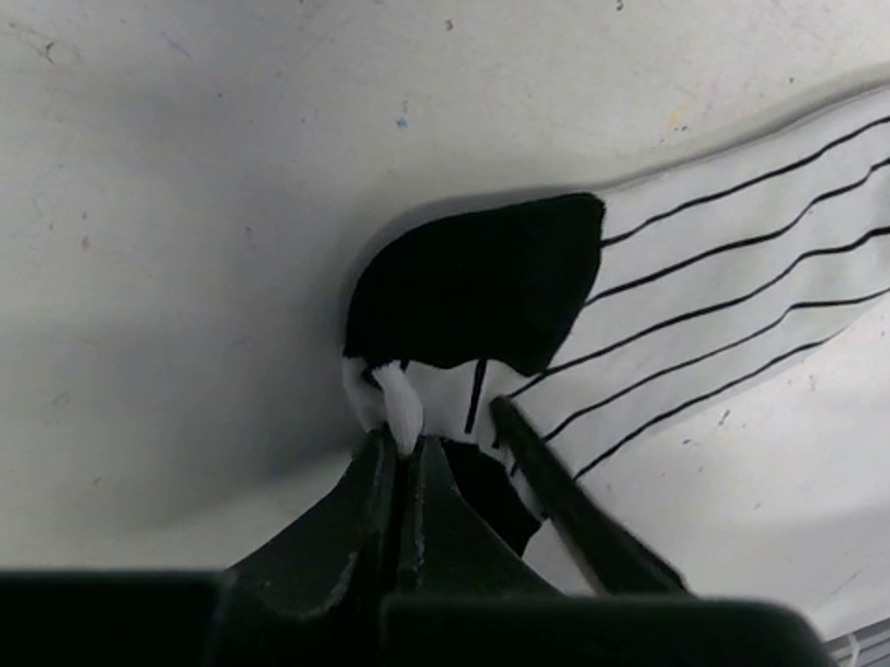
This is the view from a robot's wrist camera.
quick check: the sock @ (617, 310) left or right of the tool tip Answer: right
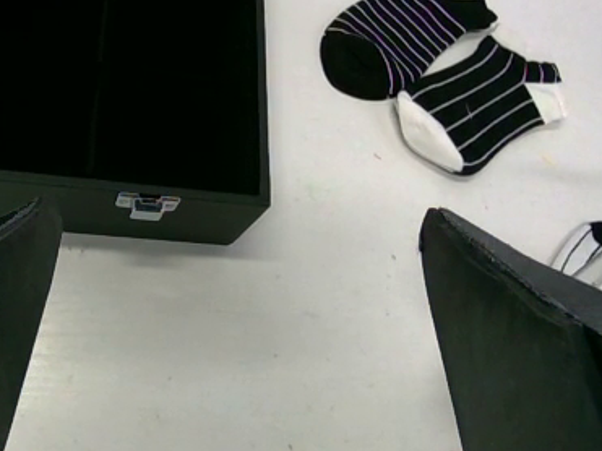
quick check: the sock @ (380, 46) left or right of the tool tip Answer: right
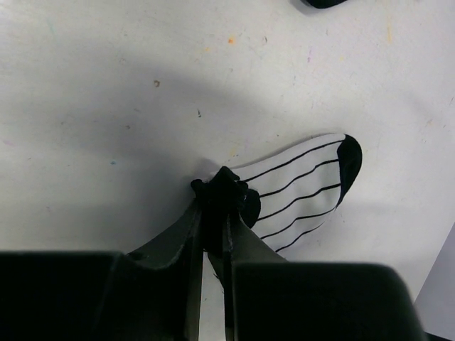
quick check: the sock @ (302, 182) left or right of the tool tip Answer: right
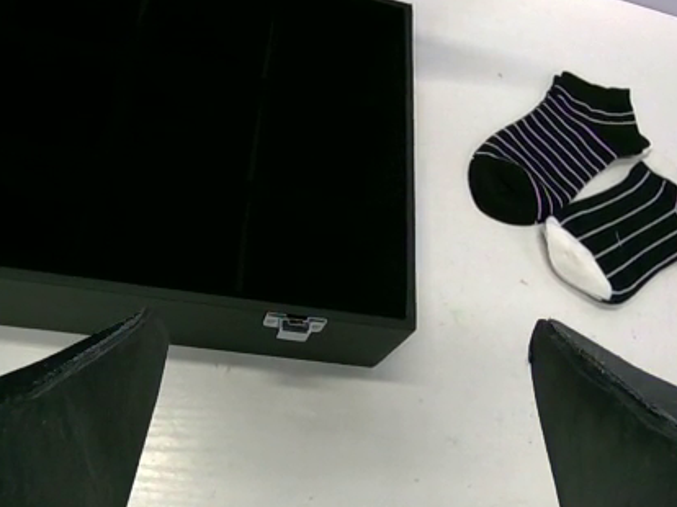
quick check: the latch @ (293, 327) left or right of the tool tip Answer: left
